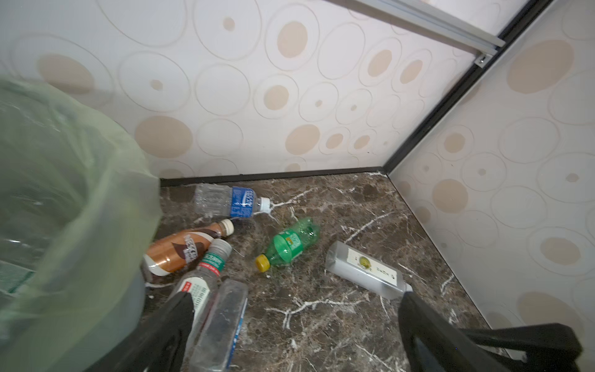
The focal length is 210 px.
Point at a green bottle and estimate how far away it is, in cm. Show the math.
Pixel: (292, 241)
Edge pixels: (258, 268), (314, 223)
Size in the image = √((314 - 258)² + (268 - 223)²) = 72 px
True size ≈ 15.5 cm
Distance = focal length × true size / size in the image = 210 × 15.5 / 72 = 45.2 cm
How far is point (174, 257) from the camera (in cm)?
35.3
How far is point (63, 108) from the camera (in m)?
0.18
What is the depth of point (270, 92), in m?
0.45
